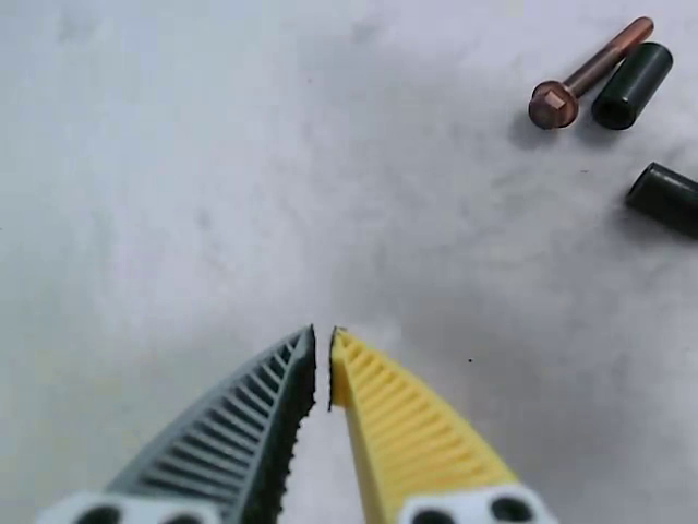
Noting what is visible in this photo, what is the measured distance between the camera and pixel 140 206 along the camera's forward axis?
0.683 feet

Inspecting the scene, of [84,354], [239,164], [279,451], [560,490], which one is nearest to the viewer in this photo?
[279,451]

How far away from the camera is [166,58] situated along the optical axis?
9.34 inches

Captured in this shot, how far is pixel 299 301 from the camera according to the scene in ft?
0.613

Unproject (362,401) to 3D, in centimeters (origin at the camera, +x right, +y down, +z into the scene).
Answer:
(0.3, 3.0, 10.5)

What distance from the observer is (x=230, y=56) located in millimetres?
234

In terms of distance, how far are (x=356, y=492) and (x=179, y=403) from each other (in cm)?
7.0

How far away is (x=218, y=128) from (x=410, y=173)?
8.8 cm

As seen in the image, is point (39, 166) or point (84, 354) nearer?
point (84, 354)

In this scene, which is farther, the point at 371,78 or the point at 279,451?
the point at 371,78

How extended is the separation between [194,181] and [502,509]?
6.93 inches

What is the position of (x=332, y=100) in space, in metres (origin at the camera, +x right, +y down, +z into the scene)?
(-0.008, -0.071, 0.219)

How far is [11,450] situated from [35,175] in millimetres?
116

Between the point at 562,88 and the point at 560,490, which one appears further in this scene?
the point at 562,88

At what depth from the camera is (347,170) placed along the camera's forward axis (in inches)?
8.09

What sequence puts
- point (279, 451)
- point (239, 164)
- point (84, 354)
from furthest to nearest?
point (239, 164)
point (84, 354)
point (279, 451)

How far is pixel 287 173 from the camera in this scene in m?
0.208

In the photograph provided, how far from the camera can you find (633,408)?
0.535ft

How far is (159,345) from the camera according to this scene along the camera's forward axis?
0.608 feet

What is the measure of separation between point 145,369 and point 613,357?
166mm

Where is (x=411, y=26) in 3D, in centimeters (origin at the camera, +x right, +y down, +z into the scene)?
(2.9, -10.9, 23.0)

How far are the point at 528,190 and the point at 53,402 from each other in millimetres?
196

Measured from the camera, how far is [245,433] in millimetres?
92
